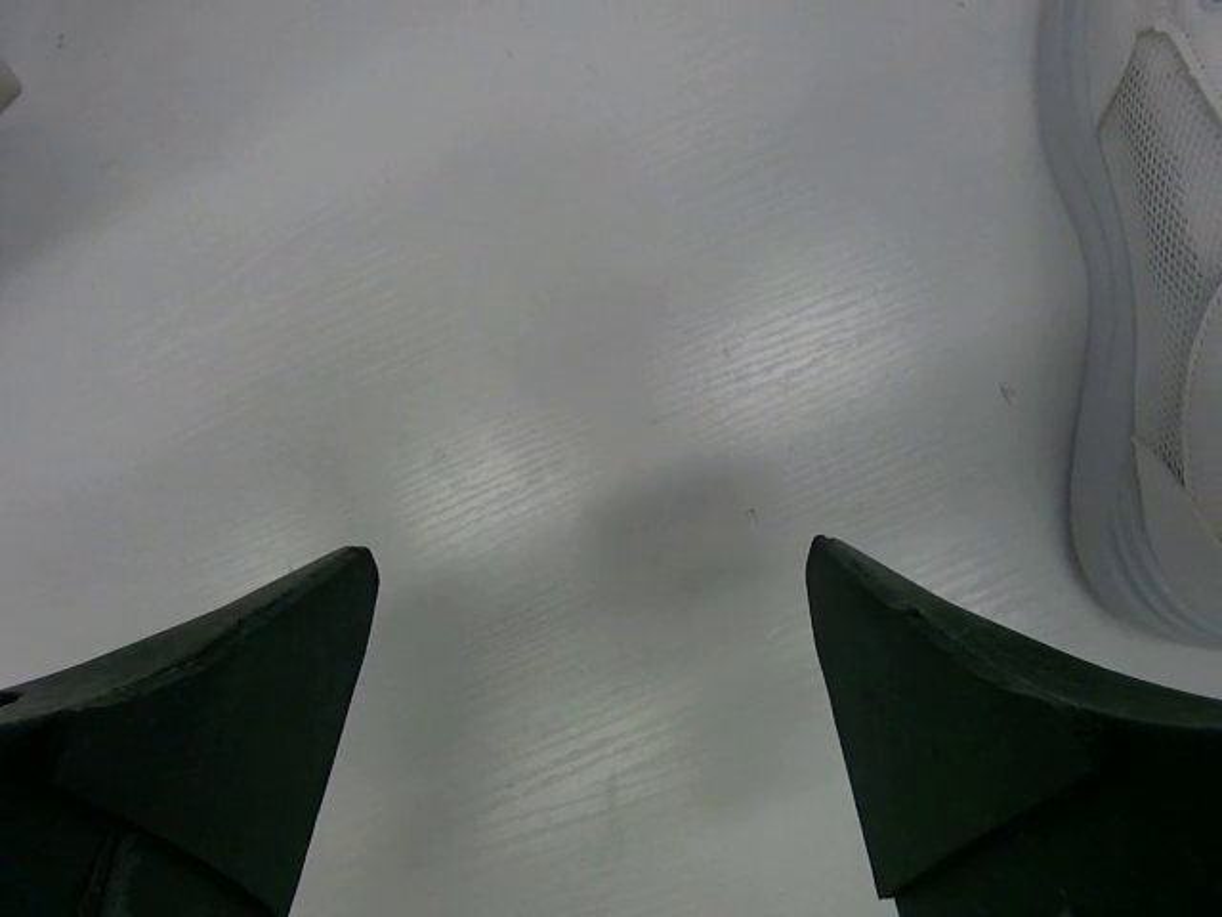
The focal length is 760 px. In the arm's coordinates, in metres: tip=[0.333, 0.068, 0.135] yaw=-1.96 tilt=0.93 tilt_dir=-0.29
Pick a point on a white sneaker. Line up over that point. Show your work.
White sneaker: pixel (1131, 67)
Going straight down, the gripper lands at: (644, 536)
Error right in the image ≈ 0.135 m
Error up in the image ≈ 0.126 m
Image right, in the arm's axes = (cos(yaw), sin(yaw)) = (cos(-1.96), sin(-1.96)) = (-0.379, -0.925)
Image up, in the arm's axes = (-sin(yaw), cos(yaw)) = (0.925, -0.379)
Move = error right * image right + error up * image up = 0.135 * (-0.379, -0.925) + 0.126 * (0.925, -0.379) = (0.065, -0.173) m
New position = tip + move = (0.333, 0.068) + (0.065, -0.173) = (0.398, -0.105) m
Distance to move = sqrt(0.065^2 + (-0.173)^2) = 0.185 m
Already lined up (within 0.02 m)? 0.185 >= 0.02, so no
